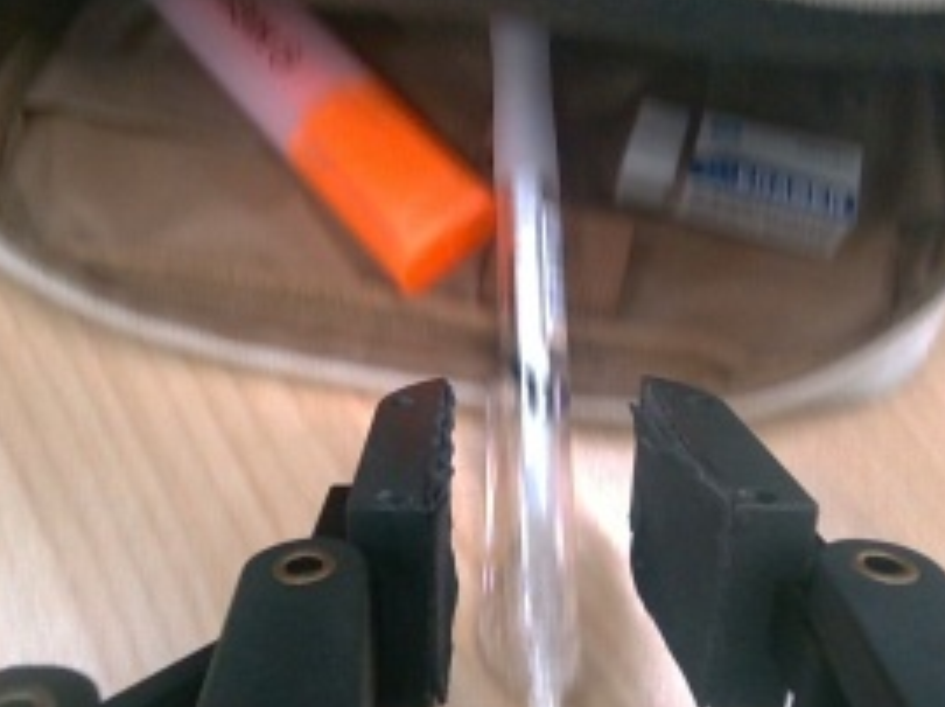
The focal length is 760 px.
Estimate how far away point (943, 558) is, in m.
0.130
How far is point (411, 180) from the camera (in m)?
0.136
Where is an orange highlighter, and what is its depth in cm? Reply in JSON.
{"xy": [393, 183], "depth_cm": 13.6}
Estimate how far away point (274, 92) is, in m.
0.145
